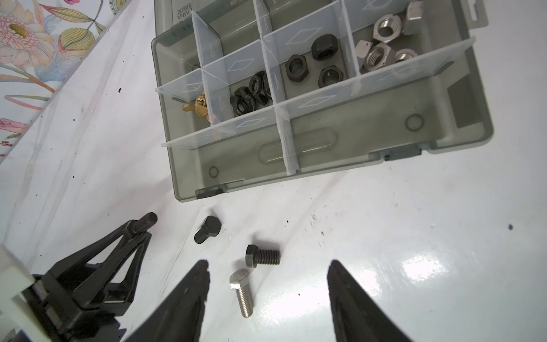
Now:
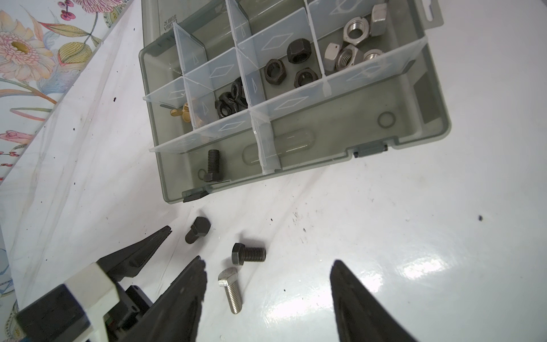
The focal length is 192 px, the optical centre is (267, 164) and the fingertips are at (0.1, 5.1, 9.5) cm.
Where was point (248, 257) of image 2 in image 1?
[261, 260]
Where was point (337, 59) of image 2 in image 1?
[366, 58]
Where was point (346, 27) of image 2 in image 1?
[377, 24]
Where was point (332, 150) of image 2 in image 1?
[354, 152]
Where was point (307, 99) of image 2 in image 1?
[334, 98]
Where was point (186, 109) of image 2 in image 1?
[200, 104]
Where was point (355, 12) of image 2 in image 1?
[388, 9]
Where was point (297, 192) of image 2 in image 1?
[315, 194]
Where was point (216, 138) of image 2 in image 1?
[230, 134]
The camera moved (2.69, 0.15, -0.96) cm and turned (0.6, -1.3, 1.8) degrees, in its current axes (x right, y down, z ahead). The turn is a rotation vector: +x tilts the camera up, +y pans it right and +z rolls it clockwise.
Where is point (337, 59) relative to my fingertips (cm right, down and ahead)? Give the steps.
Same point in image 1: (366, 58)
Lens distortion: small
Without the rotation = (366, 58) rotated by (-0.6, 1.3, -1.8) degrees = (368, 56)
Shift in x = 368 - 337 = 31 px
Pixels from centre = 368 - 267 = 101 px
Depth = (focal length · move right - pixels from centre · move ahead) / shift = (192 · 2.69 - 101 · (-0.96)) / 31 = (516.48 - (-96.96)) / 31 = 613.44 / 31 = 19.8 cm
Right of the camera ≈ 7.3 cm
Down from the camera ≈ -10.1 cm
From the fingertips = (right, down, depth) - fingertips = (7.3, -10.1, 19.8) - (0.1, 5.1, 9.5) = (7.2, -15.2, 10.3) cm
Between the fingers? no
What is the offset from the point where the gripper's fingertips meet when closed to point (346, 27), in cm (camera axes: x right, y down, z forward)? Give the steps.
Same point in image 1: (377, 24)
Lens distortion: small
Without the rotation = (377, 24) rotated by (-0.6, 1.3, -1.8) degrees = (378, 22)
Shift in x = 378 - 346 = 32 px
Pixels from centre = 378 - 267 = 111 px
Depth = (focal length · move right - pixels from centre · move ahead) / shift = (192 · 2.69 - 111 · (-0.96)) / 32 = (516.48 - (-106.56)) / 32 = 623.04 / 32 = 19.5 cm
Right of the camera ≈ 8.1 cm
Down from the camera ≈ -13.0 cm
From the fingertips = (right, down, depth) - fingertips = (8.1, -13.0, 19.5) - (0.1, 5.1, 9.5) = (8.0, -18.1, 10.0) cm
Between the fingers? no
